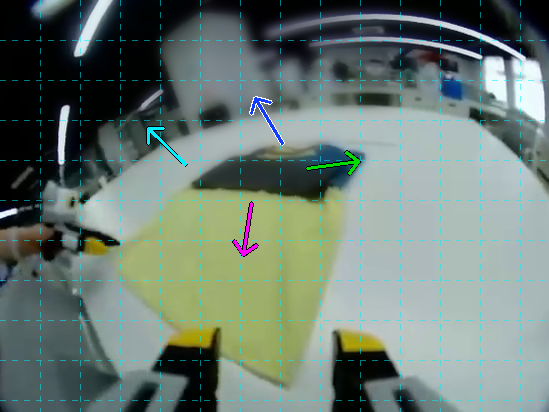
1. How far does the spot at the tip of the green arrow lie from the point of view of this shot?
~0.35 m
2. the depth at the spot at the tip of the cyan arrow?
~4.48 m
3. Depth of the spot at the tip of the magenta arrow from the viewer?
~0.23 m
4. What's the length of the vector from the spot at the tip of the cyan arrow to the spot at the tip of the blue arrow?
~3.64 m
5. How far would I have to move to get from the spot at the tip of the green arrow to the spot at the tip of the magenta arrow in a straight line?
~0.26 m
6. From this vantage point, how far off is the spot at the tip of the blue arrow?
~2.56 m
